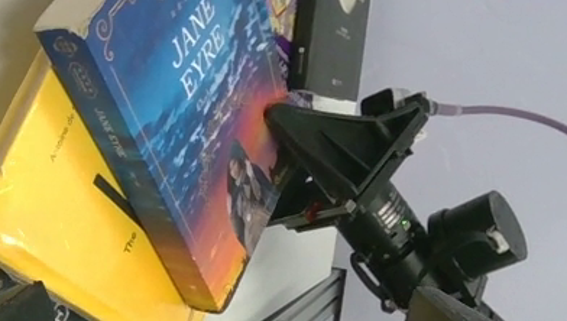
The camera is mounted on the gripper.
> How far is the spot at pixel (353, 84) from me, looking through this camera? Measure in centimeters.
65.2 centimeters.
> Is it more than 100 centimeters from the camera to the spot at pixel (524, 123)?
No.
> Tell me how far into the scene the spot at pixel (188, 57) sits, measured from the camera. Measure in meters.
0.322 meters.
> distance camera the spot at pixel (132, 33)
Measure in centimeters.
27.8 centimeters.
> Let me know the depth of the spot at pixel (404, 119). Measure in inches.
18.5 inches.
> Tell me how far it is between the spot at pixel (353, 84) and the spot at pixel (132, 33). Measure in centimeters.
39.9 centimeters.
